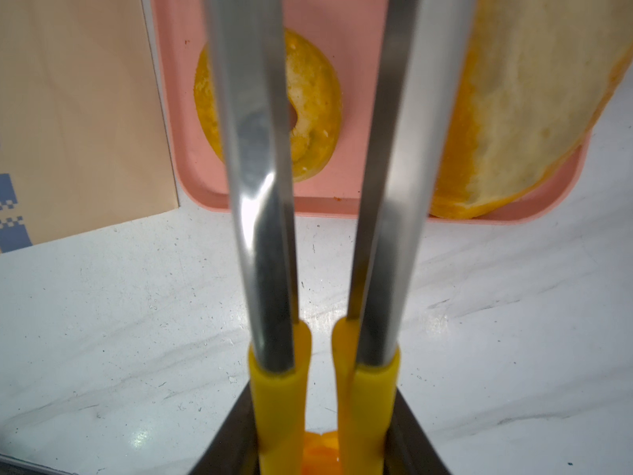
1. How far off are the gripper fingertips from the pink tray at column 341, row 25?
Distance from the fingertips to the pink tray: 7.5 inches.
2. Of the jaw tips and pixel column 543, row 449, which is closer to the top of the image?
The jaw tips are closer to the top edge than pixel column 543, row 449.
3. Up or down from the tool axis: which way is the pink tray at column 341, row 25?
It's up in the gripper's frame.
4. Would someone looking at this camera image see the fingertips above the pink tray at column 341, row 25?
No.
